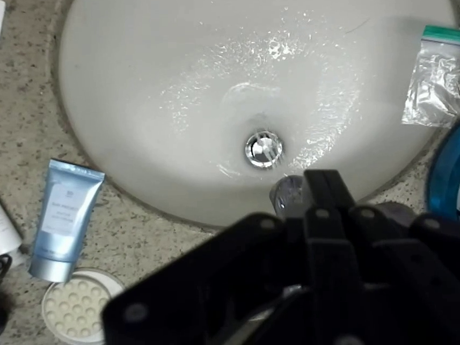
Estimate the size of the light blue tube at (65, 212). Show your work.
Physical span: about 11.8 cm
Edge pixels: (48, 280), (78, 165)
Apparent span = sqrt((78 - 48)^2 + (280 - 165)^2) = 119 px
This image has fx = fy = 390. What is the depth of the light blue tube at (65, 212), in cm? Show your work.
Depth = focal length * physical span / apparent span = 390 * 11.8 / 119 = 38.7 cm
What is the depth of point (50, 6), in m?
0.365
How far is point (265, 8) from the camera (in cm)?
38.9
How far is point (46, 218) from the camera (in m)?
0.388
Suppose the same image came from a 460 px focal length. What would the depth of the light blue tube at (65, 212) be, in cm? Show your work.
Depth = focal length * physical span / apparent span = 460 * 11.8 / 119 = 45.6 cm
